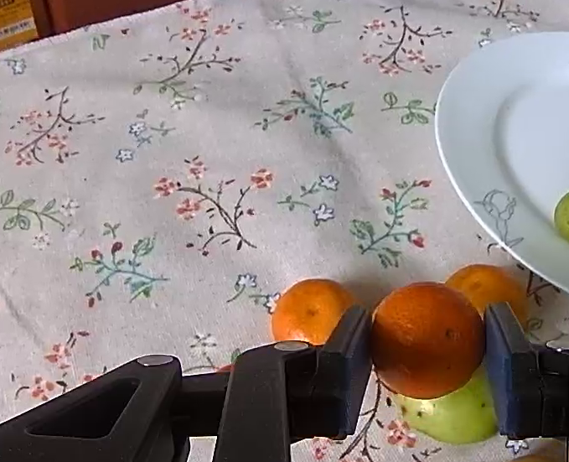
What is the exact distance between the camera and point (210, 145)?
0.996ft

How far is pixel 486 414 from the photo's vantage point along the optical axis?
7.49 inches

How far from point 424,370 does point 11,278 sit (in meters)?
0.19

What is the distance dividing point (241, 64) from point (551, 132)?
173 mm

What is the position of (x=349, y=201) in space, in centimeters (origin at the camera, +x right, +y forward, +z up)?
(2.9, 27.7, 1.3)

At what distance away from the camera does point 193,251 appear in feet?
0.87

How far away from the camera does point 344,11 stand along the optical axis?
35.5cm

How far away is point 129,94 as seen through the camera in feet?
1.07

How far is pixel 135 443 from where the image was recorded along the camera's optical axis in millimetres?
77

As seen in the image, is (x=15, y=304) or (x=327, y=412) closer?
(x=327, y=412)

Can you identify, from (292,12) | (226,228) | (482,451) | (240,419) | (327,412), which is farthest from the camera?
(292,12)

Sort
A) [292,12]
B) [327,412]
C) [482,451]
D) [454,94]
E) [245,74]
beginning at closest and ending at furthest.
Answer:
1. [327,412]
2. [482,451]
3. [454,94]
4. [245,74]
5. [292,12]

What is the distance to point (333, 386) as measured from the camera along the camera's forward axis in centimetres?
10.9

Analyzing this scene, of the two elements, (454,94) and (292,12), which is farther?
(292,12)

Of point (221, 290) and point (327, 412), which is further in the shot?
point (221, 290)

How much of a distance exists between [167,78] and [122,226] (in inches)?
4.06

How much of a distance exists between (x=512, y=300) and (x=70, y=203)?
19.9 centimetres

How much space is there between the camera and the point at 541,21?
370 millimetres

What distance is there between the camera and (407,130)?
0.31 meters

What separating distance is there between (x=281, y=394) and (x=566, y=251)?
0.19m

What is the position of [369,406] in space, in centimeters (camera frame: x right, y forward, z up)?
(2.8, 21.7, -6.3)

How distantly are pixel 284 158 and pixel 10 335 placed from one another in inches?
5.83

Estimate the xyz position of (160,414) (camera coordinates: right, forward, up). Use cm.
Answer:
(-1.9, 8.8, -2.7)
